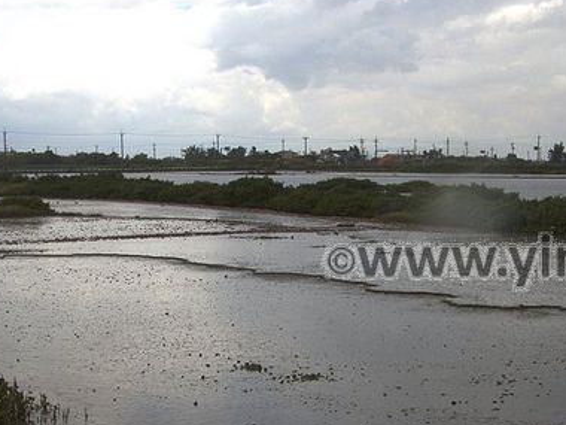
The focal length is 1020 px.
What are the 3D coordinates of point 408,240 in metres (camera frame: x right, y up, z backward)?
(3.94, -0.92, -32.84)

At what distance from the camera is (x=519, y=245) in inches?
1230

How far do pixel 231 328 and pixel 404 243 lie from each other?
16044mm

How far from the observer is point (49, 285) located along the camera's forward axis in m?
21.7

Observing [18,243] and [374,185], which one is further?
[374,185]

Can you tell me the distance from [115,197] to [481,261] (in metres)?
39.0

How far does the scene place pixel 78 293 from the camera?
67.3 feet

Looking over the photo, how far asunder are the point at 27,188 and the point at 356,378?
186ft

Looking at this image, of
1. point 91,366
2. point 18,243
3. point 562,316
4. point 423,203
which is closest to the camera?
point 91,366

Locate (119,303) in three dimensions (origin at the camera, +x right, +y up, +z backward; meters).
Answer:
(-3.07, -1.71, -19.02)

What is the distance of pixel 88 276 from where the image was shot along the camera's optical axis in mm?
23390

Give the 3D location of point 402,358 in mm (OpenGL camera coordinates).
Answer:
(1608, -1984, -13998)

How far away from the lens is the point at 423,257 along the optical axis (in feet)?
90.6

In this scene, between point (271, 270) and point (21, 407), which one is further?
point (271, 270)

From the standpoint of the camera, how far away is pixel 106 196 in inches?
2469

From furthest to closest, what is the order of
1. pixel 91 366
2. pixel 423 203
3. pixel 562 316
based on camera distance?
1. pixel 423 203
2. pixel 562 316
3. pixel 91 366

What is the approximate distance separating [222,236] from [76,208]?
20587 mm

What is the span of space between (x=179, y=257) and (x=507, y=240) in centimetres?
1111

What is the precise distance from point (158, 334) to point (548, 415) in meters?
6.77

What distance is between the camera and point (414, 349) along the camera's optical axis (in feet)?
48.1

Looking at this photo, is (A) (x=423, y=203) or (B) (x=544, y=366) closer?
(B) (x=544, y=366)

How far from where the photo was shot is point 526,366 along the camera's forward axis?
1342 cm

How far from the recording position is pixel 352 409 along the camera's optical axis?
11083mm
